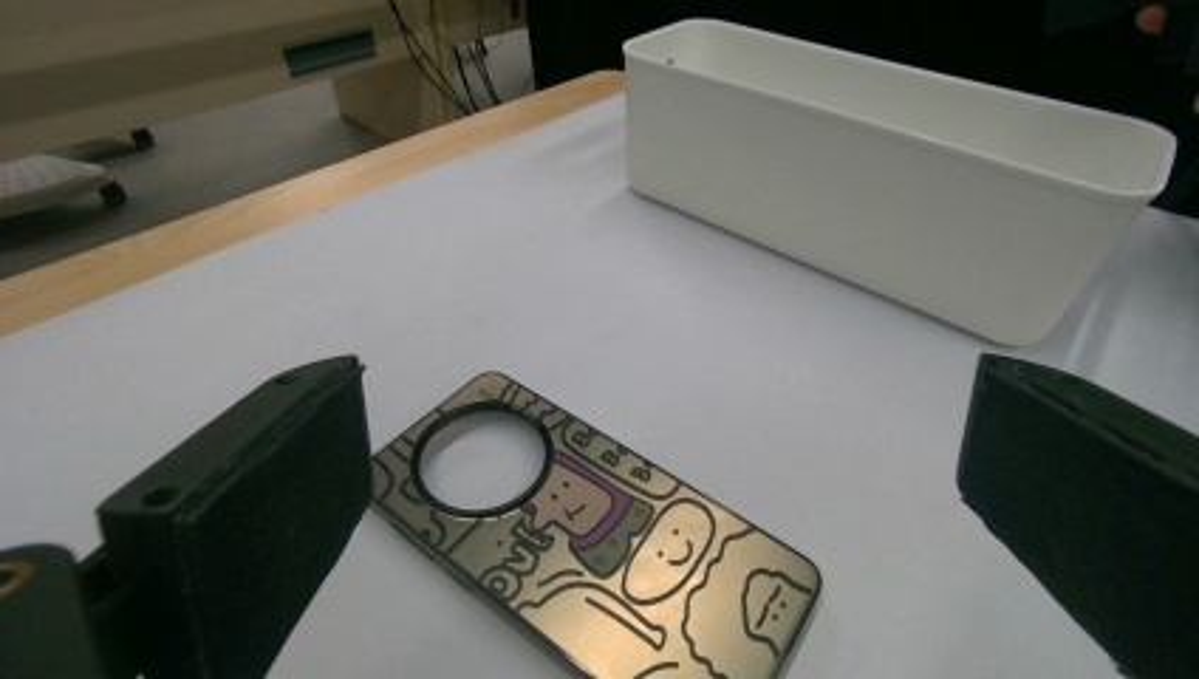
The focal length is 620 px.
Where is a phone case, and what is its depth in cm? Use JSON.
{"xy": [632, 572], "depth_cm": 20.8}
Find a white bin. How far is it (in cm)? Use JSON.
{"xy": [954, 190], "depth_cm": 28.3}
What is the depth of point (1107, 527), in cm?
6.9
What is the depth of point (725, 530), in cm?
22.0
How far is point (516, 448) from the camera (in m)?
0.260
